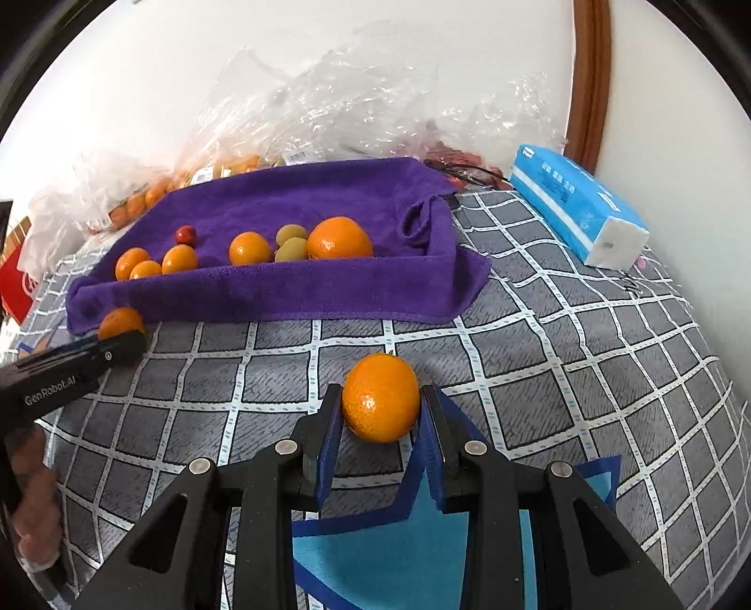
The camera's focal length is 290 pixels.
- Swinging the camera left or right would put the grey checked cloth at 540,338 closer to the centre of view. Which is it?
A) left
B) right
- B
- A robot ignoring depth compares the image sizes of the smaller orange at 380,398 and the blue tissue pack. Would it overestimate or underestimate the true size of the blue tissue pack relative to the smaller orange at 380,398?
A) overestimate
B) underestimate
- B
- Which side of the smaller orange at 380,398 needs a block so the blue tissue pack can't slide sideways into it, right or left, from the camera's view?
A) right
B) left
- A
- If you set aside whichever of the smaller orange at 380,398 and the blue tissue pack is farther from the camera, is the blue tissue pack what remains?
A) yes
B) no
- B
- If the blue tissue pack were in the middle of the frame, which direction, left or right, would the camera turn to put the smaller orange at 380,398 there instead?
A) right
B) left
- B
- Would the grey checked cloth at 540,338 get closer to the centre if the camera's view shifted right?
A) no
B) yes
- B
